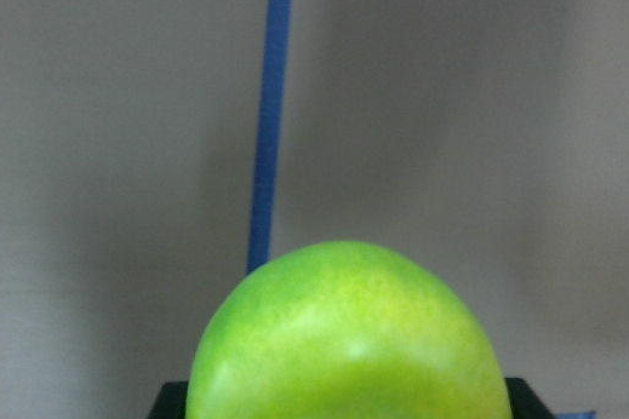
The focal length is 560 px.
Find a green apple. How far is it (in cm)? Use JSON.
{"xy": [346, 369], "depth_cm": 12.3}
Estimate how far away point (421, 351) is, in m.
0.125
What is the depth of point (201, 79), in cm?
24.0
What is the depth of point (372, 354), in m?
0.123
